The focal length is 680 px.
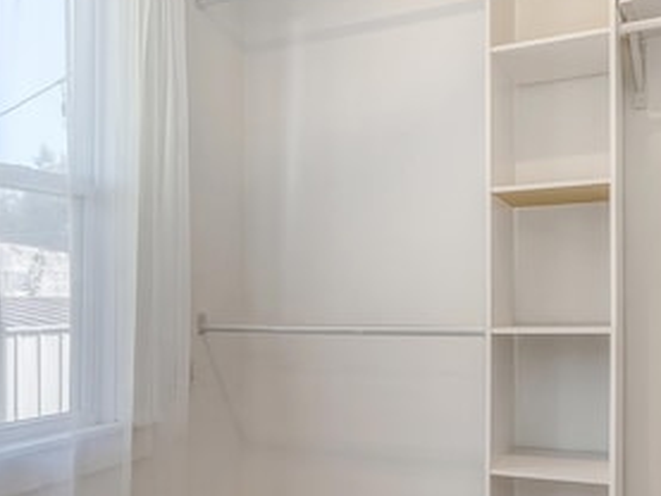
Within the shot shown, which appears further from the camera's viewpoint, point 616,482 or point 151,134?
point 151,134

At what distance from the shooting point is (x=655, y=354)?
185 centimetres

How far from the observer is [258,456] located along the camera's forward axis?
239cm

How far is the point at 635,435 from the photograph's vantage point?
1.84 metres

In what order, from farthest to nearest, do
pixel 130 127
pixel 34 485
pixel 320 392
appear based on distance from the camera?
pixel 320 392 → pixel 130 127 → pixel 34 485

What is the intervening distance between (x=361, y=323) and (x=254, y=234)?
1.72ft

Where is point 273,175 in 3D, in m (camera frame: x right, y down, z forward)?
(-0.20, -0.25, 2.48)

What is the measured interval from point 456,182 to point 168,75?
92 cm

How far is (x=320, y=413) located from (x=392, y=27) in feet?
4.34

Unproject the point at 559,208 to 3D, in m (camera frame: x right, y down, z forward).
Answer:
(0.68, -0.11, 2.00)

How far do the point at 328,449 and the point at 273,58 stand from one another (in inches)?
55.2

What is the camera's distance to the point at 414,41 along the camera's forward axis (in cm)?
228

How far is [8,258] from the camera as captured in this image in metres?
1.57

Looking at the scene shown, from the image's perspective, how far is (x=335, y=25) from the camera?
95.2 inches

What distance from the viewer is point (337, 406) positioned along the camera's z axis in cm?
228

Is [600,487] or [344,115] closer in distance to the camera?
[600,487]

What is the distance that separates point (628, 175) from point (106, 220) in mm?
1448

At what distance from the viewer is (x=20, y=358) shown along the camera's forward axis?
1.58 m

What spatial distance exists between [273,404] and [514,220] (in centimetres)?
105

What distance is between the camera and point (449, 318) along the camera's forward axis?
83.5 inches

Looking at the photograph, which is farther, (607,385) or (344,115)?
(344,115)

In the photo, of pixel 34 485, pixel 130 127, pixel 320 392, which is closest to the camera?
pixel 34 485

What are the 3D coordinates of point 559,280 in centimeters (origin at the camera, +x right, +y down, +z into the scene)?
(69, 10, 199)
